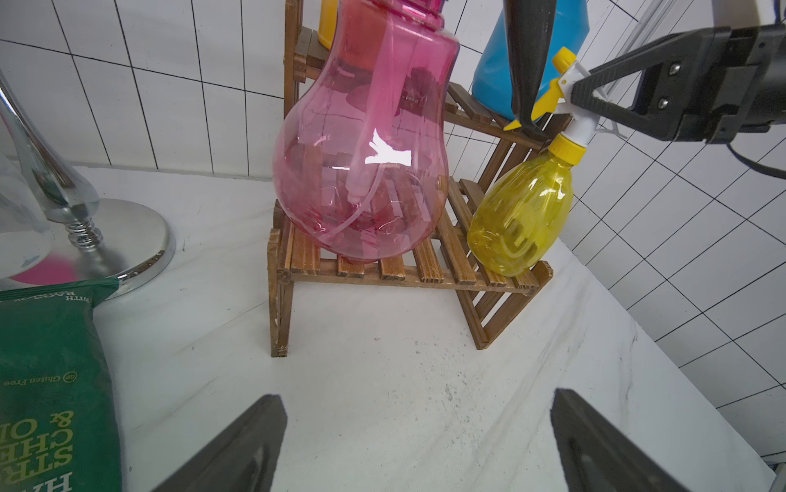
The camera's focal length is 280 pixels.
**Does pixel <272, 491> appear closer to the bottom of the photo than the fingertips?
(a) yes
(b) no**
(a)

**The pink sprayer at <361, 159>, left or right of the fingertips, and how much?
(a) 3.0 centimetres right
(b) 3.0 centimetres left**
(b)

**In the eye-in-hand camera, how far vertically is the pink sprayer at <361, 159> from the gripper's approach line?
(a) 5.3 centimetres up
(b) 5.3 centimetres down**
(a)

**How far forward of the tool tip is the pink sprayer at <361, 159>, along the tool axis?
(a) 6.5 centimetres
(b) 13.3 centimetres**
(b)

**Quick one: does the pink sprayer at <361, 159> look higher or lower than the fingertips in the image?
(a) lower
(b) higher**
(b)

